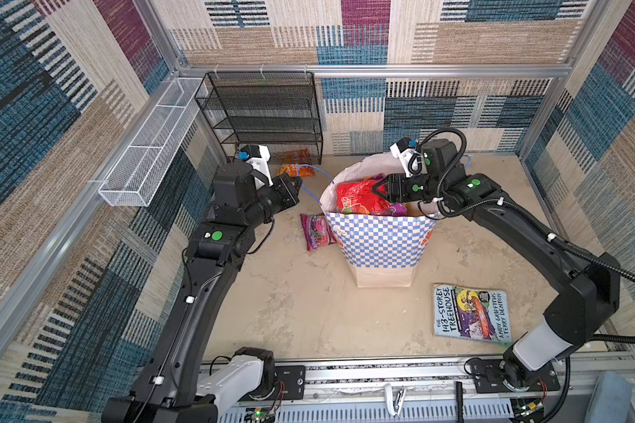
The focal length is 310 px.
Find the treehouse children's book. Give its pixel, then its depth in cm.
(460, 311), 83.1 cm
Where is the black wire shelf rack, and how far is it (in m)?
(279, 111), 1.117 m
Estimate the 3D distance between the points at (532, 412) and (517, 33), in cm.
99.7
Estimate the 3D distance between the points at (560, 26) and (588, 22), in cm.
6.7
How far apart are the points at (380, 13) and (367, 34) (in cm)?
7.0
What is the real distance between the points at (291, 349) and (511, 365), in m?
0.520
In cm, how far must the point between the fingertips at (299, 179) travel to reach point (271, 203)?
13.3
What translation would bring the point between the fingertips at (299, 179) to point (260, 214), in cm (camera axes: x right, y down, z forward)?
-4.2, 6.8, -14.5
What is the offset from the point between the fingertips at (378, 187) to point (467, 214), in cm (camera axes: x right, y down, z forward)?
15.7, 4.9, -20.1
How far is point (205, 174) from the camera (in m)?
1.136
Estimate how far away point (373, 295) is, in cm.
88.3
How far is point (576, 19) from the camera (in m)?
0.891
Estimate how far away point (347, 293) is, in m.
0.897
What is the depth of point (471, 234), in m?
1.019
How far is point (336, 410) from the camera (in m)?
0.715
